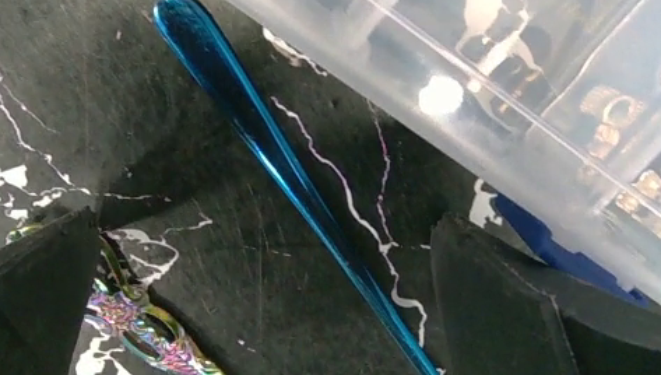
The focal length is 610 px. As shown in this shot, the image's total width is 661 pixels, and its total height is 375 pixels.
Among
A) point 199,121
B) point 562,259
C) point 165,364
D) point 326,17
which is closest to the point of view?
point 326,17

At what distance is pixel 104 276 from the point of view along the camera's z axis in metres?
0.157

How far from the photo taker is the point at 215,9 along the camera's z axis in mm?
131

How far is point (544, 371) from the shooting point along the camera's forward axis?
3.54 inches

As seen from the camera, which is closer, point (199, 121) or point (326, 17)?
point (326, 17)

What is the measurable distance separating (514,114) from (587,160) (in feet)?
0.050

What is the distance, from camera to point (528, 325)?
0.094 m

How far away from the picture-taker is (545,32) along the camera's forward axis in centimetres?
13.1

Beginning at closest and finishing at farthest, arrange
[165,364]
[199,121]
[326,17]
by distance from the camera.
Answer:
1. [326,17]
2. [199,121]
3. [165,364]

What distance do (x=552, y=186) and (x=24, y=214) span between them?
4.90 inches

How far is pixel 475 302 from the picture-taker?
11.9cm

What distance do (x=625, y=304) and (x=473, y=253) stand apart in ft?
0.109

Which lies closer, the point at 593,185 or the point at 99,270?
the point at 593,185

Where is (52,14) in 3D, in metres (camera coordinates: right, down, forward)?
(-0.063, -0.039, 0.130)

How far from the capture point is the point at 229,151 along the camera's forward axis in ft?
0.476

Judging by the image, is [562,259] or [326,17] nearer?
[326,17]

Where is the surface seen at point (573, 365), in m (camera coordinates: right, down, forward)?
(0.031, 0.023, 0.081)

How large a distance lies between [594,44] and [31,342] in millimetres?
129

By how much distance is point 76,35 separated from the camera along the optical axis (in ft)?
0.435

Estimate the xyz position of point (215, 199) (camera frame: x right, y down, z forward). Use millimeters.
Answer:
(-29, 3, 150)

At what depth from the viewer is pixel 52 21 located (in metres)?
0.131
